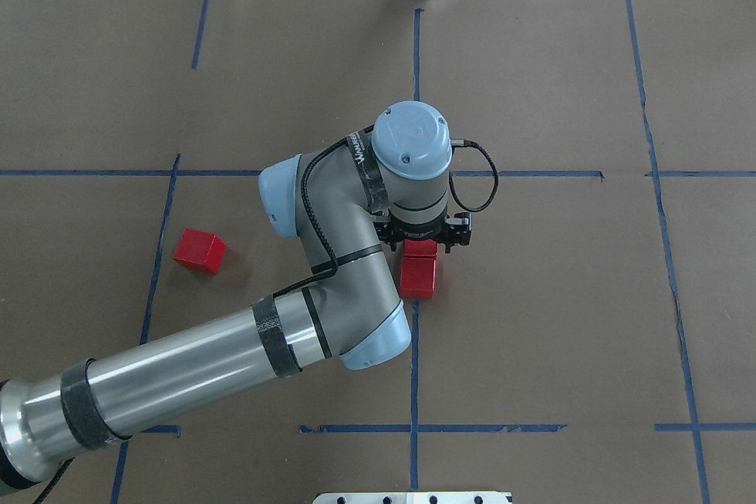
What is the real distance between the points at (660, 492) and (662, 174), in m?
0.487
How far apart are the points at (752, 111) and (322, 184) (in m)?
0.816
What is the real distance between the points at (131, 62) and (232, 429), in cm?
67.8
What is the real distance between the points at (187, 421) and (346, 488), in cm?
24.4
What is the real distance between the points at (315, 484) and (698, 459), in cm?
52.5
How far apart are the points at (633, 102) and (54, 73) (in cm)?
103.0
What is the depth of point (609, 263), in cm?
84.8
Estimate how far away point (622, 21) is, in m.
1.017
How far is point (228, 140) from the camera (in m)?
0.918
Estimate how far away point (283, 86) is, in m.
0.959
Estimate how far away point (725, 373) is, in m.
0.789
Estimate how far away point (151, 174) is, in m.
0.894
